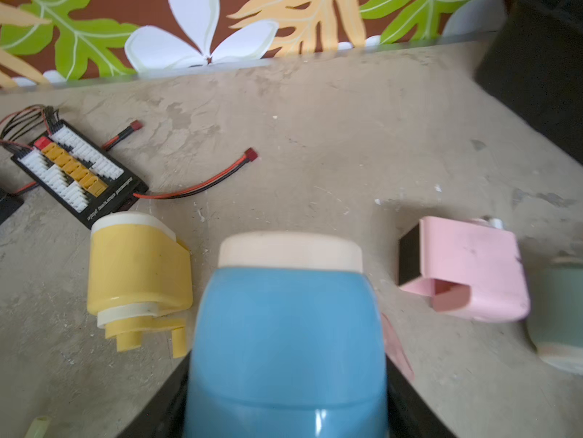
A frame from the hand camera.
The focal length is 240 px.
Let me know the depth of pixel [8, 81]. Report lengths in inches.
14.3 inches

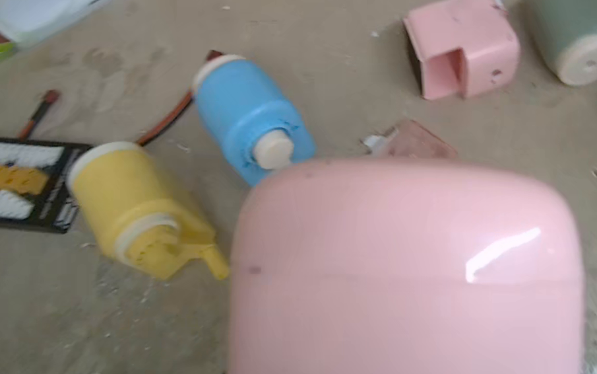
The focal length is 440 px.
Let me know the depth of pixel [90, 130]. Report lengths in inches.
17.8 inches

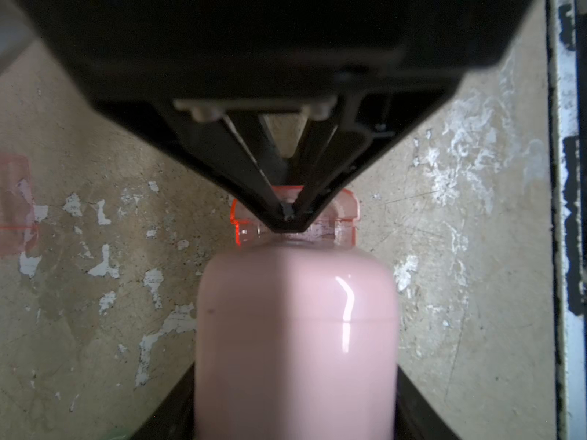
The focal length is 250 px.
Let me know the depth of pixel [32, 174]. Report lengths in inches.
6.7 inches

